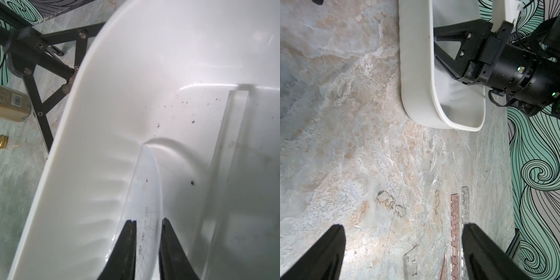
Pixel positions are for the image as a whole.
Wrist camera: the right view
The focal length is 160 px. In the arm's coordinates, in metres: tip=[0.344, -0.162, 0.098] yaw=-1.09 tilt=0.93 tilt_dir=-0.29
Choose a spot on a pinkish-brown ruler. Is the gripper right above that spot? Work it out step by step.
Pinkish-brown ruler: pixel (455, 230)
Where the gripper would land: (342, 204)
Gap right in the picture ≈ 0.233 m
Gap up in the picture ≈ -0.082 m
Picture right, in the arm's axes = (cos(yaw), sin(yaw)) = (cos(-1.09), sin(-1.09)) = (0.462, -0.887)
Picture up, in the arm's axes = (-sin(yaw), cos(yaw)) = (0.887, 0.462)
Move = gap right * picture right + gap up * picture up = 0.233 * (0.462, -0.887) + (-0.082) * (0.887, 0.462) = (0.035, -0.245) m
Target = tip + move = (0.344, -0.162) + (0.035, -0.245) = (0.379, -0.407) m
Length of the move = sqrt(0.035^2 + (-0.245)^2) = 0.247 m
Lined up (within 0.02 m)? 0.247 >= 0.02, so no
